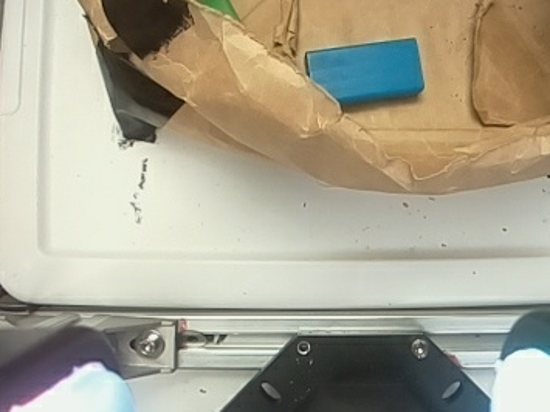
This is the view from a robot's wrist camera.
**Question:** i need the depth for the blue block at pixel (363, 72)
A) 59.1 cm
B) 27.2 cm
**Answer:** B

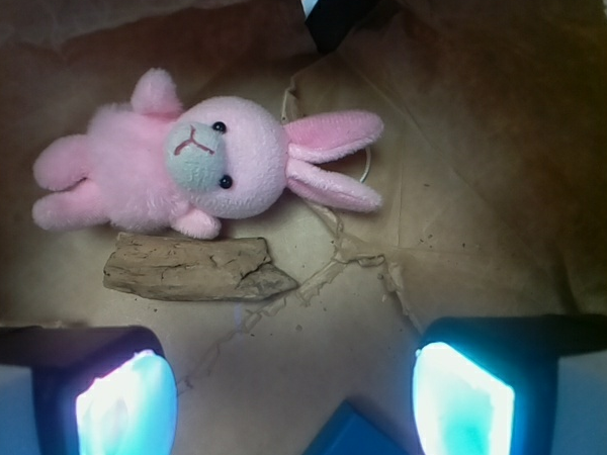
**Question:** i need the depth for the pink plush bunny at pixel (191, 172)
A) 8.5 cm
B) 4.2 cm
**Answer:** A

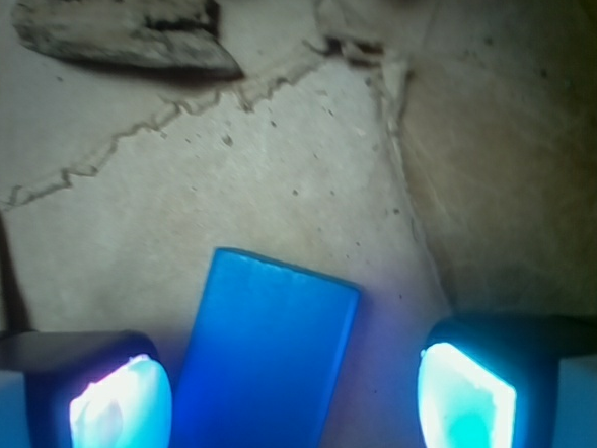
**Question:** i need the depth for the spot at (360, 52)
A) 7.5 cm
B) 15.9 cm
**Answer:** A

